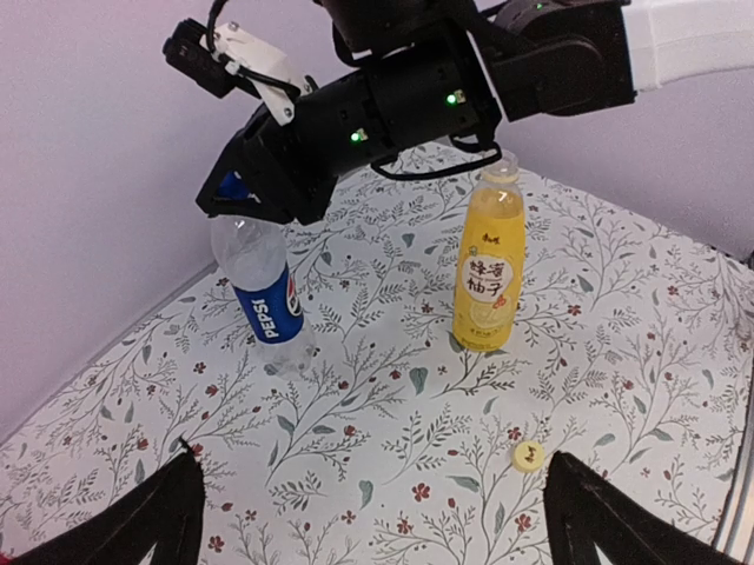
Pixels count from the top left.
in the photo, does the yellow cap located at x=530, y=452 have to go down or up to get to the yellow bottle? -> Up.
Tell me if the gripper is on the right or left side of the yellow cap located at x=530, y=452 as shown in the photo. -> Left.
which direction does the yellow bottle need to go to line up with the gripper, right or left as seen in the picture? -> Left.
